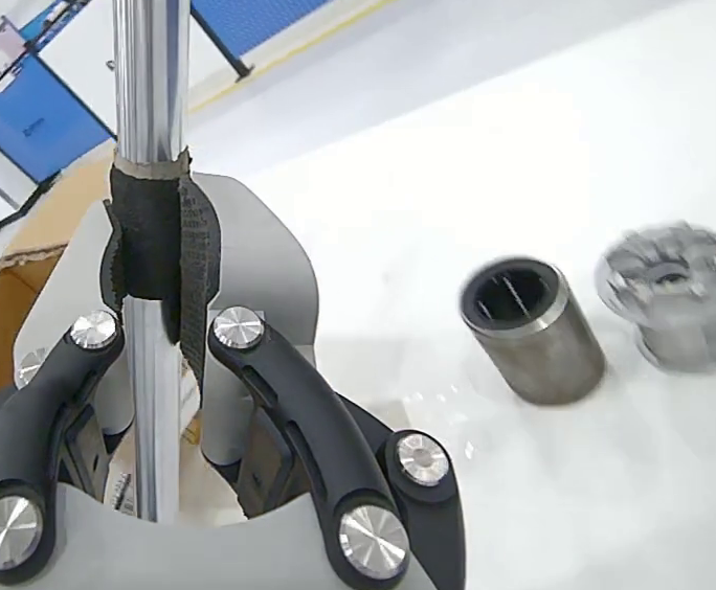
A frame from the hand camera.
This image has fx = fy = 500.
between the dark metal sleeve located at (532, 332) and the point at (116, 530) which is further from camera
the dark metal sleeve located at (532, 332)
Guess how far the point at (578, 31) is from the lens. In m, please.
approx. 1.706 metres
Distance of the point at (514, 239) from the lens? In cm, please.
approx. 40.1 centimetres
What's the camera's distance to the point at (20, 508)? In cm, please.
approx. 5.7 centimetres
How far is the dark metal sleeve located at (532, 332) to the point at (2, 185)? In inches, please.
approx. 198.6 inches
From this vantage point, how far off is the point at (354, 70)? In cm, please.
approx. 243.0 centimetres
